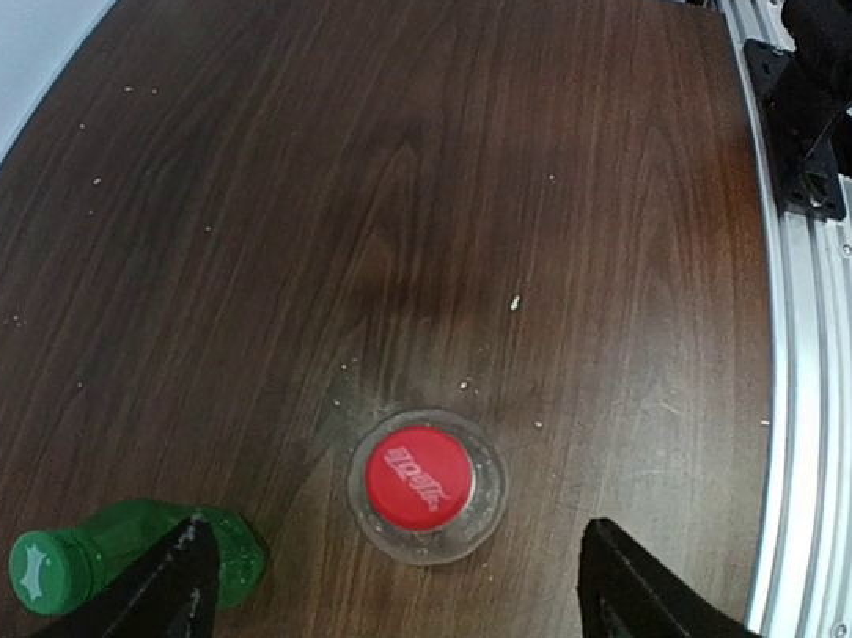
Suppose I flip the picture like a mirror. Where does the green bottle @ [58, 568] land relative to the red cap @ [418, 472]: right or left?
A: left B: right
B
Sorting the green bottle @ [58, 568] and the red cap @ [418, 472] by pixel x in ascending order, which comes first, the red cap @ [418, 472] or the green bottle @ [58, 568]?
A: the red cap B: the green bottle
B
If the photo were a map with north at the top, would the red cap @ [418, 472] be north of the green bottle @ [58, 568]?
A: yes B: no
A
